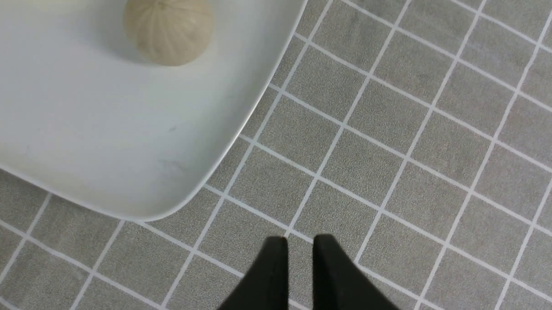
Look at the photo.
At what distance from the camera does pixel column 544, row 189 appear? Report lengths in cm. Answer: Approximately 28.8 cm
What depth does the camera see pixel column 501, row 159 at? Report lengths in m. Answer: Approximately 0.289 m
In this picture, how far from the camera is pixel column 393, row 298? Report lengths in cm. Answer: Approximately 27.2 cm
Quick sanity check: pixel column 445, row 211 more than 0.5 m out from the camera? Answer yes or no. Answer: No
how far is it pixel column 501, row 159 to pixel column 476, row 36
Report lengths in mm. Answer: Approximately 92 mm
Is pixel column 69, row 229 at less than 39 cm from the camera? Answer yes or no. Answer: Yes
